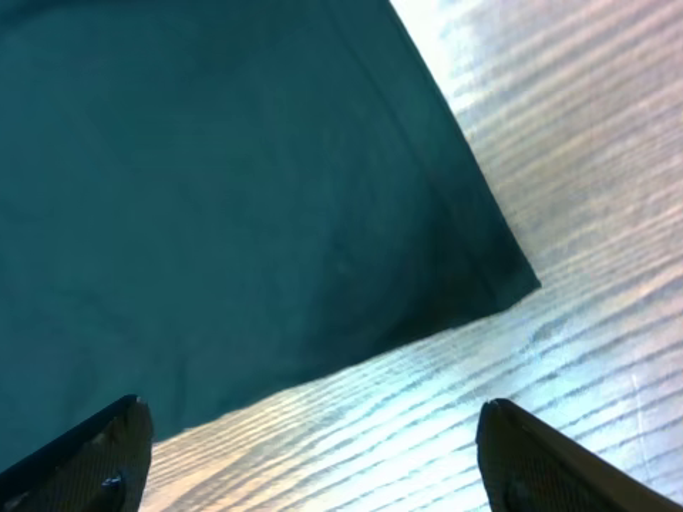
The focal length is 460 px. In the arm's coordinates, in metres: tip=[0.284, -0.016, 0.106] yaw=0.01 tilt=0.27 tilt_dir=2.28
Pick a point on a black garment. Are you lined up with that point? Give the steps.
Black garment: pixel (182, 218)
Where the gripper would land: (359, 277)
Error right in the image: about -0.083 m
Error up in the image: about 0.024 m
Image right, in the arm's axes = (cos(yaw), sin(yaw)) = (cos(0.01), sin(0.01)) = (1.000, 0.010)
Image up, in the arm's axes = (-sin(yaw), cos(yaw)) = (-0.010, 1.000)
Move = error right * image right + error up * image up = -0.083 * (1.000, 0.010) + 0.024 * (-0.010, 1.000) = (-0.083, 0.023) m
Target = tip + move = (0.284, -0.016) + (-0.083, 0.023) = (0.201, 0.007) m
Distance to move = sqrt((-0.083)^2 + 0.023^2) = 0.086 m
Lined up (within 0.02 m)? 0.086 >= 0.02, so no
